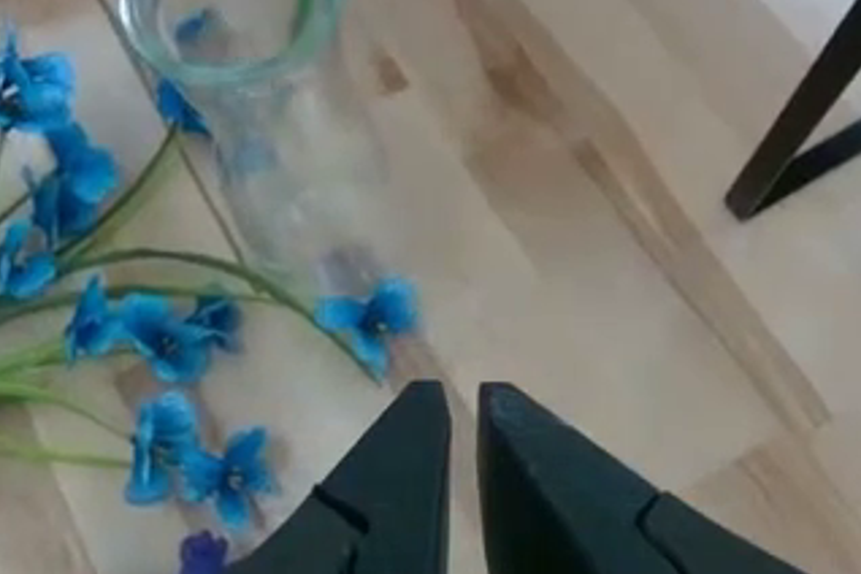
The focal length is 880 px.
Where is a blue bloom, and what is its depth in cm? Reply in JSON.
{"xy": [380, 315], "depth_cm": 28.9}
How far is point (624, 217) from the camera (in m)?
0.307
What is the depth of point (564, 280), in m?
0.302
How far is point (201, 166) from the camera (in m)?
0.323
